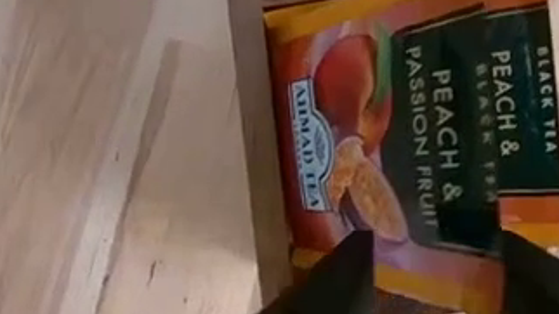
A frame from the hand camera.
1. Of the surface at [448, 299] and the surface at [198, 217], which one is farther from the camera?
the surface at [198, 217]
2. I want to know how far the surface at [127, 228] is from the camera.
about 18.9 centimeters
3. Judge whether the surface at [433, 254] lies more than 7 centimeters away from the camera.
yes
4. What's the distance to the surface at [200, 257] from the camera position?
about 19.1 centimeters
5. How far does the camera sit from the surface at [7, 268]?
about 18.9 centimeters
